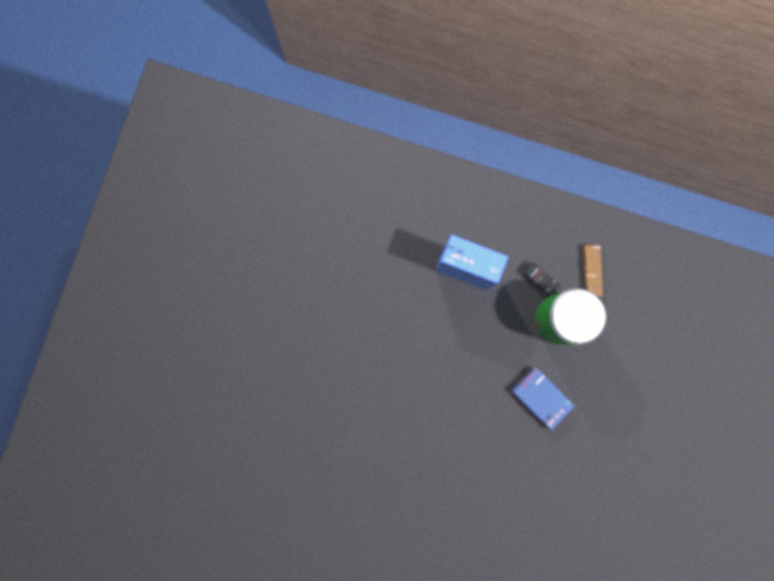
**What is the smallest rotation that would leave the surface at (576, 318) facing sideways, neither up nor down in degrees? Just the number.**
90

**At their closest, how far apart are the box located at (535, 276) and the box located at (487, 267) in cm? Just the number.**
4.1

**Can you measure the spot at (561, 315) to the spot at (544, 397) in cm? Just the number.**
14.4

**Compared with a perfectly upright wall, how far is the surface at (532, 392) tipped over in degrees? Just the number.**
90

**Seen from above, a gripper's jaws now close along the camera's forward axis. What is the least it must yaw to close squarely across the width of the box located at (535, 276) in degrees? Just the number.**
41

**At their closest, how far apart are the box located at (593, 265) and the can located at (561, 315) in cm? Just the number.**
1.4

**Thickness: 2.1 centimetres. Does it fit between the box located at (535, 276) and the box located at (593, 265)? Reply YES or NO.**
YES

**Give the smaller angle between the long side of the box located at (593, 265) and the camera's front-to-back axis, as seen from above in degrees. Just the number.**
4

